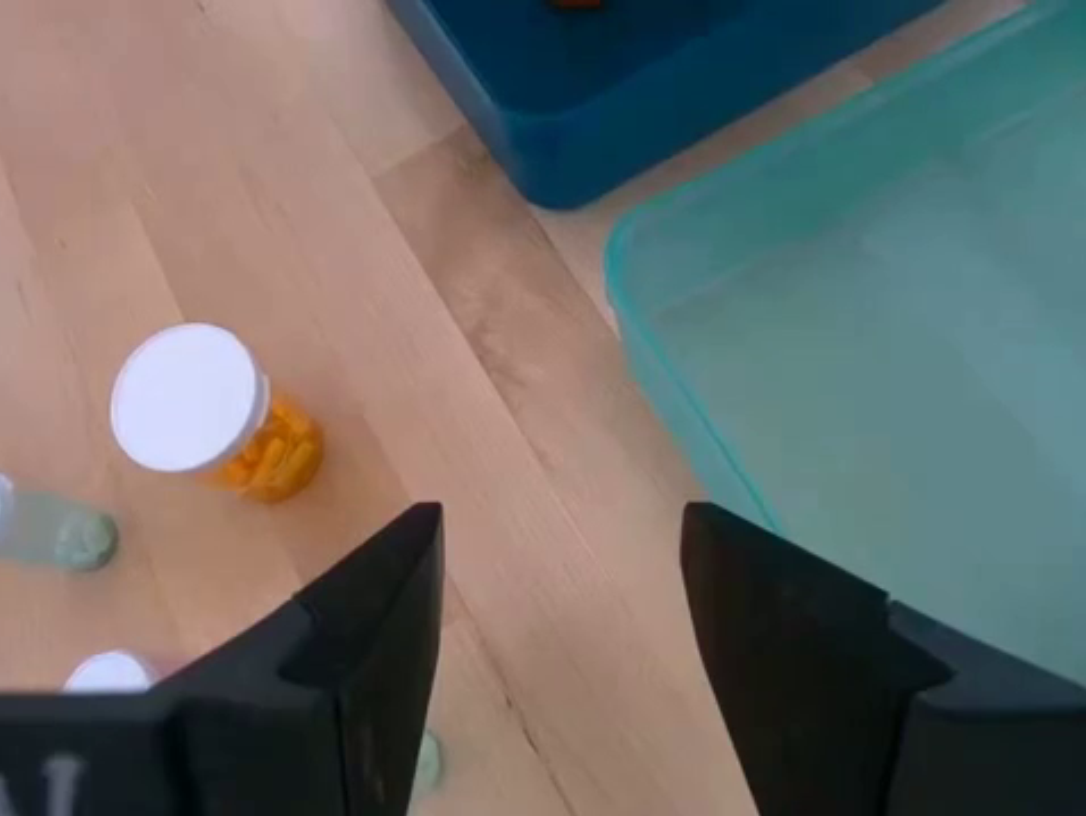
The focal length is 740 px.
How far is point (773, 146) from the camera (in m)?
0.208
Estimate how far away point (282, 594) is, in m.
0.248
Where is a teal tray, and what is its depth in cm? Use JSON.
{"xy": [916, 296], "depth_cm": 25.1}
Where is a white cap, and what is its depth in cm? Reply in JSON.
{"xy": [189, 394], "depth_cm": 20.1}
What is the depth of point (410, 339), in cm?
27.0
